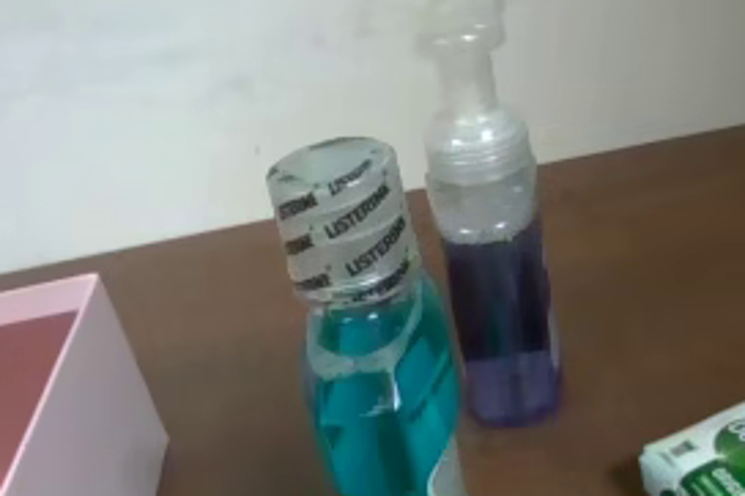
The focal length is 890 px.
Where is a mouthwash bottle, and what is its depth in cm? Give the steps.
Location: (384, 382)
Endpoints: (323, 448), (455, 423)
Size in the image = √((455 - 323)² + (448 - 423)²) = 134 px
Actual size ≈ 3.4 cm
Depth = focal length × actual size / size in the image = 890 × 3.4 / 134 = 22.6 cm
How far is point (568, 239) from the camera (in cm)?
52.9
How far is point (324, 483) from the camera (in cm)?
37.7
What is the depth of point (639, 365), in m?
0.411
